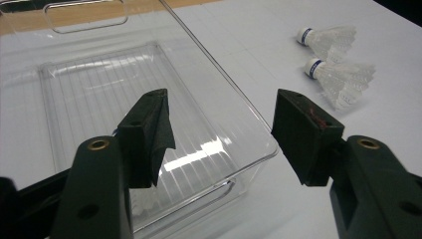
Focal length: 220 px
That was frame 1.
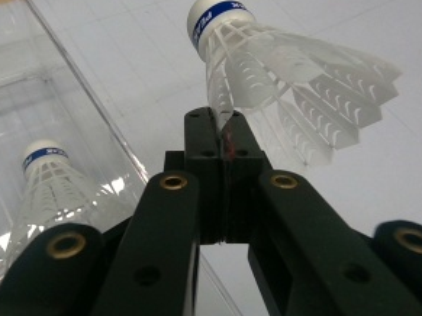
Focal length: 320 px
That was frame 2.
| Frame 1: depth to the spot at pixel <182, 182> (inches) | 7.9 |
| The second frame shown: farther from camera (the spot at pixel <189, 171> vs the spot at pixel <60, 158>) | spot at pixel <60, 158> |
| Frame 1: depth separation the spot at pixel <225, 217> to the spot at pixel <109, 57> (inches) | 4.2 |
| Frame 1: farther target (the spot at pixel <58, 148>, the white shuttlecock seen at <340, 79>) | white shuttlecock seen at <340, 79> |
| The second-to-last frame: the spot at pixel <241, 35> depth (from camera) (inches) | 14.2 |
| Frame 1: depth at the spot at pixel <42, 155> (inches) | 7.9 |
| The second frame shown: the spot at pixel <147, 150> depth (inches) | 8.7 |
